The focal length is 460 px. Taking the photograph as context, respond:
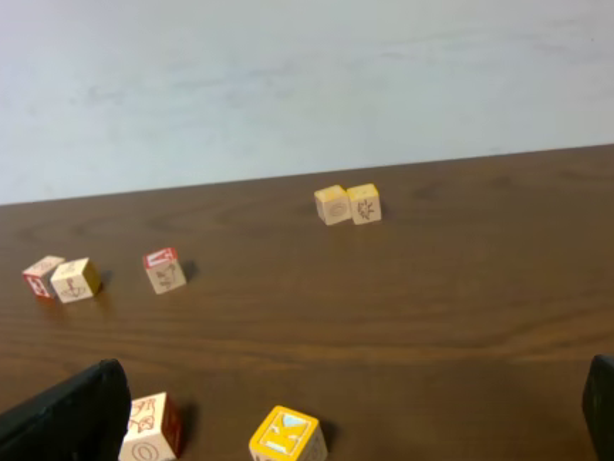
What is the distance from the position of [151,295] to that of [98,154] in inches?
11.95

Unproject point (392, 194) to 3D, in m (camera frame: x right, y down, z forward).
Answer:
(0.100, -0.042, 0.527)

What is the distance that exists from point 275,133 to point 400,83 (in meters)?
0.169

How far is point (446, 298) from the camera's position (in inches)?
14.19

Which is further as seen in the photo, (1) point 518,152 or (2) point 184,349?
(1) point 518,152

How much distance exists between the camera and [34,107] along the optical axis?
647mm

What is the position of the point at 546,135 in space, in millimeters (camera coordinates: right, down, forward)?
(287, -113, 528)

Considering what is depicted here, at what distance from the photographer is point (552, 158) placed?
52.6cm

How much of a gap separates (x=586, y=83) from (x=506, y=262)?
0.263 m

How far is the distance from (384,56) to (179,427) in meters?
0.427

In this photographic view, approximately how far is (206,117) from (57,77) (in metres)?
0.199

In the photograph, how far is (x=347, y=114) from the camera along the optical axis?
1.852 feet

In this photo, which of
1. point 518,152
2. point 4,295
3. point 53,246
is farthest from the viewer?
point 53,246

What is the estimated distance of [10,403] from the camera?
0.366 metres

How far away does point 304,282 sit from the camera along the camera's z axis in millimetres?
419

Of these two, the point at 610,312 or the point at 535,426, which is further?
the point at 610,312

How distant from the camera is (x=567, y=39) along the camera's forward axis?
0.472 m

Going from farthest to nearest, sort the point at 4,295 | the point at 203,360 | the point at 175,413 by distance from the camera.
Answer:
the point at 4,295
the point at 203,360
the point at 175,413

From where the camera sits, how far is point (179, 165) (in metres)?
0.647

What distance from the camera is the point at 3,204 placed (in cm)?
74.8

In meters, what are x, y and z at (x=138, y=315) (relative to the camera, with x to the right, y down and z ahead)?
(-0.151, 0.076, 0.430)

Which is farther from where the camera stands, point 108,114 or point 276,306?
point 108,114

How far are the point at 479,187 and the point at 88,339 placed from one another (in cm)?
41.7
